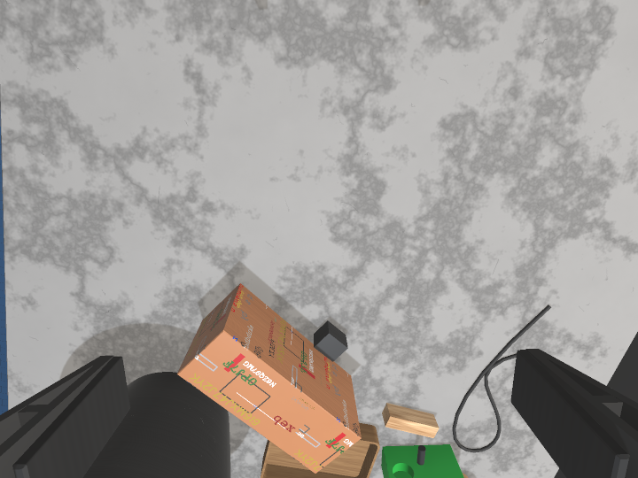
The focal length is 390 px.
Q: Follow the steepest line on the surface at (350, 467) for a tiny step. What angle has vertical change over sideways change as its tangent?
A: roughly 0°
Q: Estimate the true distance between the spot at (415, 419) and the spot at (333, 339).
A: roughly 16 centimetres
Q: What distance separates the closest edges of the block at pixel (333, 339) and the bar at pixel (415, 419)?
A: roughly 11 centimetres
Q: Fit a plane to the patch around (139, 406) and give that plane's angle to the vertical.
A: roughly 11°
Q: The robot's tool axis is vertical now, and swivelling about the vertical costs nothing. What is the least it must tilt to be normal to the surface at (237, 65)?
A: roughly 0°
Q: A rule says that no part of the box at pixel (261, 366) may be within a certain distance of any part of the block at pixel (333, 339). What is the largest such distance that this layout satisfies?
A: roughly 1 centimetre
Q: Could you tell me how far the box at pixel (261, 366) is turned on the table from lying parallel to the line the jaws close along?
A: roughly 46°
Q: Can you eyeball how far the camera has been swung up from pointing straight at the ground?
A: roughly 19°
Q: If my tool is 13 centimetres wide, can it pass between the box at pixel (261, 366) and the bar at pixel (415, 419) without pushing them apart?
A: no
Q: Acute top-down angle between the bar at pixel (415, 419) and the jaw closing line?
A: roughly 19°
